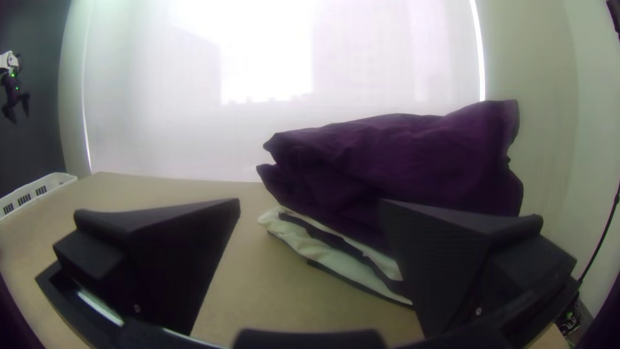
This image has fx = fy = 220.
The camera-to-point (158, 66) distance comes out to 645 millimetres.
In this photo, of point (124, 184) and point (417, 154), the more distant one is point (124, 184).
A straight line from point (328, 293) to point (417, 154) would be 179 millimetres long.
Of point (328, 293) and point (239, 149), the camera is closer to point (328, 293).
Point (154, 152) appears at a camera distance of 729 millimetres.
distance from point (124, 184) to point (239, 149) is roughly 423 millimetres
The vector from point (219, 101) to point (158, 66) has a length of 313 millimetres.
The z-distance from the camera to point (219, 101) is 671 millimetres.
